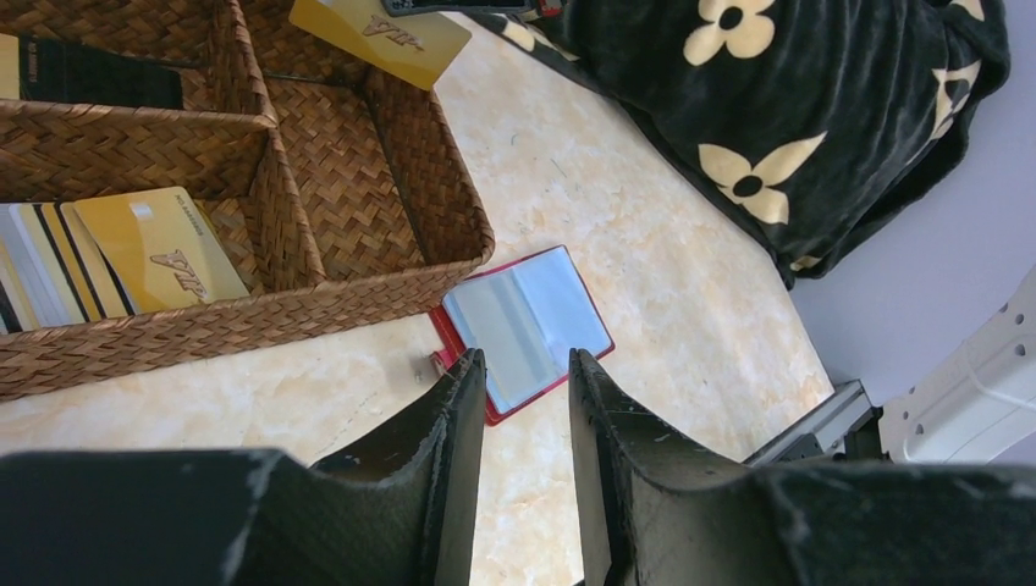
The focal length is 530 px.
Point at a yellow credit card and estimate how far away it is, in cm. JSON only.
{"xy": [156, 241], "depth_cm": 26.6}
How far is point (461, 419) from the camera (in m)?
0.096
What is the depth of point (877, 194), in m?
0.662
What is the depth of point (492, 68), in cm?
52.5
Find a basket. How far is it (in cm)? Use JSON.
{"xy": [310, 153], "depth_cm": 35.9}
